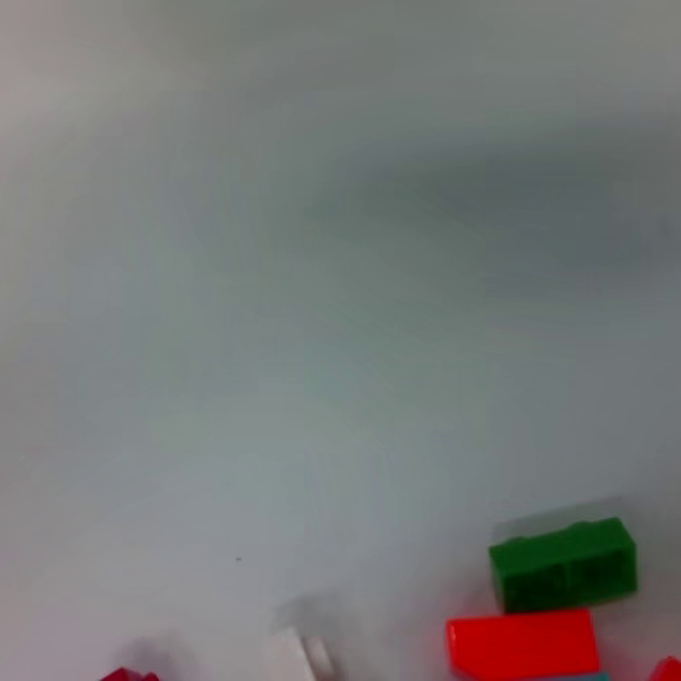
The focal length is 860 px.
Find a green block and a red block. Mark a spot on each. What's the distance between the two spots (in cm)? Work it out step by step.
Green block: at (582, 563), depth ≈ 19.6 cm
Red block: at (541, 644), depth ≈ 18.7 cm
Difference in the image plane ≈ 1.9 cm
Depth difference = 19.6 - 18.7 = 0.9 cm
Straight-line distance = √(difference in the image plane² + depth difference²) = √(1.9² + 0.9²) = 2.1 cm
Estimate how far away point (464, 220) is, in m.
0.253
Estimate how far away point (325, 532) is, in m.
0.217
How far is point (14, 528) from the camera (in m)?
0.225
